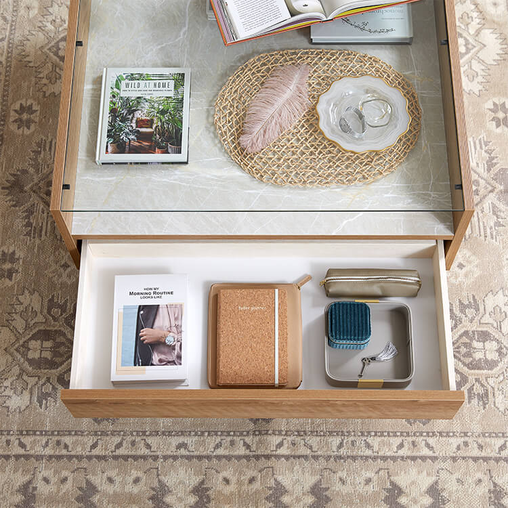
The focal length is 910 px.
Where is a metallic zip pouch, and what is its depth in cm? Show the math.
Position in the image: (370, 282)
Edge pixels: (319, 283), (420, 282)
Span in the image = √((420 − 319)² + (283 − 282)²) = 101 px
Physical span ≈ 22.3 cm
Depth = focal length × physical span / span in the image = 910 × 22.3 / 101 = 200.9 cm
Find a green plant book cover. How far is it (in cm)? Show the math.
Position in the image: (143, 116)
Edge pixels: (121, 163), (166, 68)
Span in the image = √((166 − 121)² + (163 − 68)²) = 105 px
Physical span ≈ 23.8 cm
Depth = focal length × physical span / span in the image = 910 × 23.8 / 105 = 206.3 cm
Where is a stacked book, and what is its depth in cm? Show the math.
Position in the image: (367, 28)
Edge pixels: (310, 34), (412, 22)
Span in the image = √((412 − 310)² + (34 − 22)²) = 103 px
Physical span ≈ 23.7 cm
Depth = focal length × physical span / span in the image = 910 × 23.7 / 103 = 209.4 cm
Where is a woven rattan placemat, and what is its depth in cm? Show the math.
Position in the image: (306, 137)
Edge pixels: (215, 116), (418, 131)
Span in the image = √((418 − 215)² + (131 − 116)²) = 204 px
Physical span ≈ 45.3 cm
Depth = focal length × physical span / span in the image = 910 × 45.3 / 204 = 202.1 cm
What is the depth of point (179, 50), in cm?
211.4
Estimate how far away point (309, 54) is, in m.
2.101
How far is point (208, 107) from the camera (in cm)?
206.0
